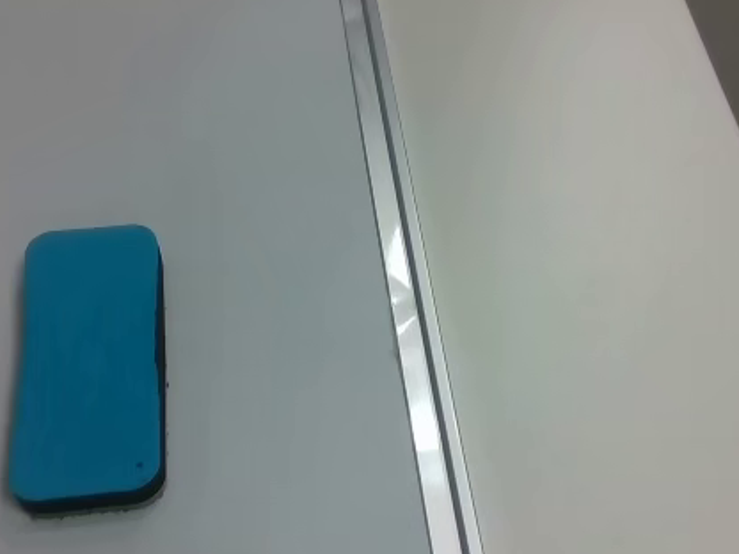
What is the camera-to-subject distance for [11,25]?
0.514 m

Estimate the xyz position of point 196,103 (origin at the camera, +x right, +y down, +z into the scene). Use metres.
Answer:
(-0.079, -0.079, 0.492)

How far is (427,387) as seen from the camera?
41.2 cm

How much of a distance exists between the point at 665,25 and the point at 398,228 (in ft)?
0.659

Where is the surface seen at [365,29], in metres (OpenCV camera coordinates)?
(-0.002, -0.121, 0.530)

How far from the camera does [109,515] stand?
1.215ft

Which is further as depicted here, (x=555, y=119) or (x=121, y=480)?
(x=555, y=119)

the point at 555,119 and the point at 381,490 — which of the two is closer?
the point at 381,490

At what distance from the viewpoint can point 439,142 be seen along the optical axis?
49.5cm

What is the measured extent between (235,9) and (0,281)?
188 mm

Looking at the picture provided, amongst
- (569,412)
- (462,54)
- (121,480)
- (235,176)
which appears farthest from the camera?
(462,54)

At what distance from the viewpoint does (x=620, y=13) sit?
56.1cm

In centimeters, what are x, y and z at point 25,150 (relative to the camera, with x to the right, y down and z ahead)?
(-14.8, -5.5, 46.7)

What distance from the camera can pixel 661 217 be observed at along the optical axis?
475mm

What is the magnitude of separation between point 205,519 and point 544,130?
0.244 m

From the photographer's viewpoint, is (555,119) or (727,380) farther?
(555,119)

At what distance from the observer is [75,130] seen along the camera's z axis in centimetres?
47.7

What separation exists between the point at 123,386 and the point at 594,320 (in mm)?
187

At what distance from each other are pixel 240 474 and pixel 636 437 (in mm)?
147

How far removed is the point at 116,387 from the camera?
387mm

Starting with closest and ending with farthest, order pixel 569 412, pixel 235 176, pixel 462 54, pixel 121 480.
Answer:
1. pixel 121 480
2. pixel 569 412
3. pixel 235 176
4. pixel 462 54

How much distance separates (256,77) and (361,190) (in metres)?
0.083

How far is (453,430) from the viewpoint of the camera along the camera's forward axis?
1.318ft
